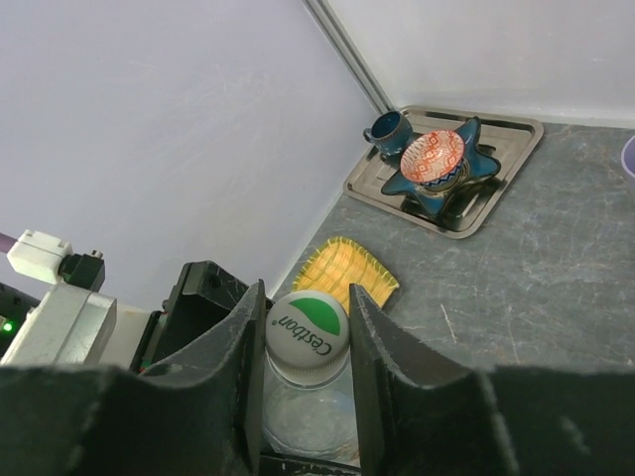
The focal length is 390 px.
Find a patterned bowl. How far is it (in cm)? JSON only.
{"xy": [433, 159], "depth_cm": 70.9}
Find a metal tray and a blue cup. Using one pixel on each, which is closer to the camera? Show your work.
Metal tray: at (510, 139), depth ≈ 69.0 cm
Blue cup: at (389, 134), depth ≈ 80.2 cm
Depths: 69.0 < 80.2
Closer to the camera: metal tray
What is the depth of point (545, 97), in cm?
65.7
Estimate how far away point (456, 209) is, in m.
0.682
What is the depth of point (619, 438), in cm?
3.1
